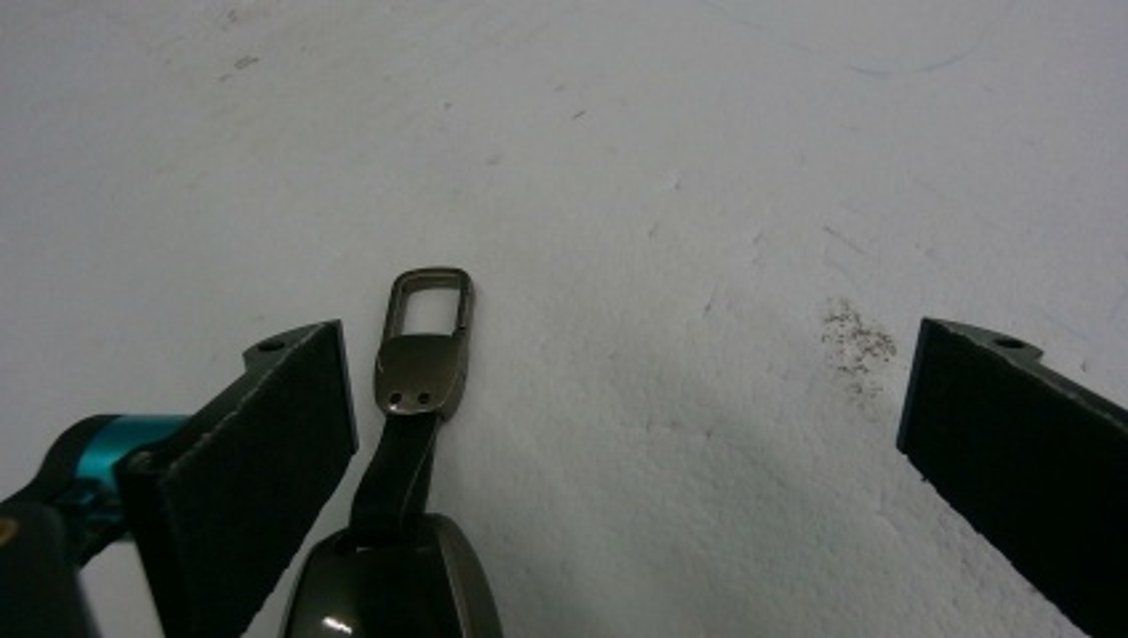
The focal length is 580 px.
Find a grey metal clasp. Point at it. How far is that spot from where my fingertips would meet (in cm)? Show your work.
Where the fingertips would meet: pixel (609, 352), depth ≈ 11.2 cm
Grey metal clasp: pixel (421, 360), depth ≈ 13.6 cm
Ahead = object depth - fingertip depth = 13.6 - 11.2 = 2.4 cm
Right of the fingertips ≈ -4.2 cm
Down from the fingertips ≈ 0.3 cm
Total distance = √(ahead² + right² + down²) = √(2.4² + (-4.2)² + 0.3²) = 4.8 cm
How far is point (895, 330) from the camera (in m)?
0.14
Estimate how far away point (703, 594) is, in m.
0.11
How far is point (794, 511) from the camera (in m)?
0.12
